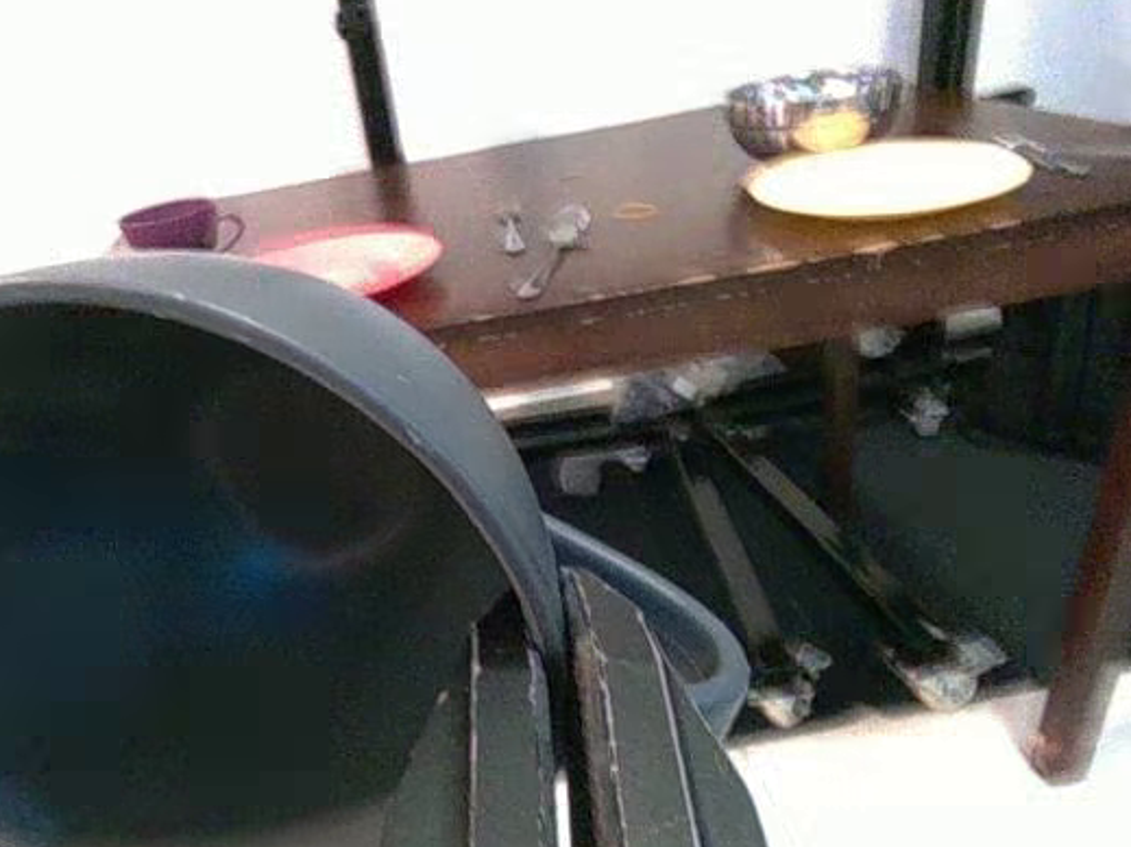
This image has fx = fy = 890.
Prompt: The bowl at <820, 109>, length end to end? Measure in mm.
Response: 140

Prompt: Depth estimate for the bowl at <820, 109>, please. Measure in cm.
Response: 76.4

